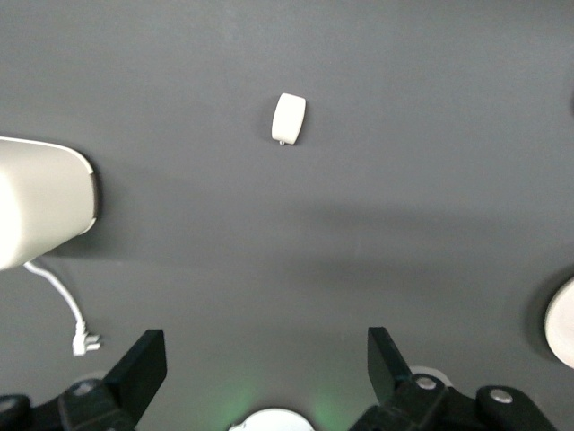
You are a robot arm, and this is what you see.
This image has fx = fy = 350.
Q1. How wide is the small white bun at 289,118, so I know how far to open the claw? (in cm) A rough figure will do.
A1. 4 cm.

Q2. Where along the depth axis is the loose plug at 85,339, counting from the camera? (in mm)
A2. 595 mm.

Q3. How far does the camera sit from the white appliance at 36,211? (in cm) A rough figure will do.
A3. 40 cm.

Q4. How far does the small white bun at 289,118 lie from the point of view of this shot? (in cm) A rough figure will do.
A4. 45 cm.

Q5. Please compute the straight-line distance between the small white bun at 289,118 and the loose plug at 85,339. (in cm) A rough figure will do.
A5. 51 cm.

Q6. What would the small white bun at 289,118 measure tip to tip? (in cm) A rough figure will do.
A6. 7 cm.

